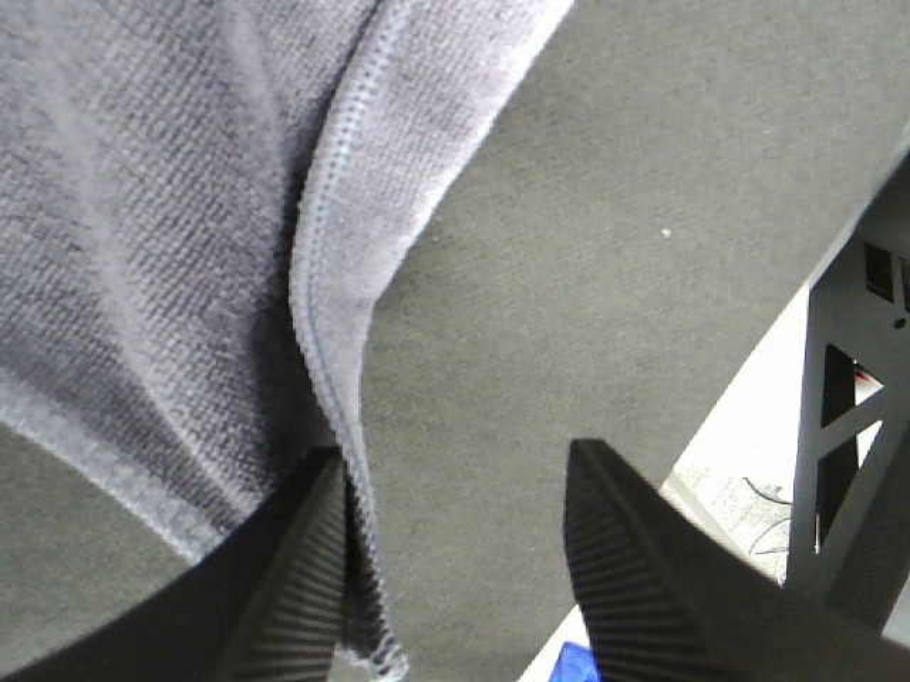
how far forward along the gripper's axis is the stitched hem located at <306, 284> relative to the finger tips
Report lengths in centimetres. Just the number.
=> 2.1
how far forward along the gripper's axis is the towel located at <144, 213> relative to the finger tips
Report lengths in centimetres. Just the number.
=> 1.1
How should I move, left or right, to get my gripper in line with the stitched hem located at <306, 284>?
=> left
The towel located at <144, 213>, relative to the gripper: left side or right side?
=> left
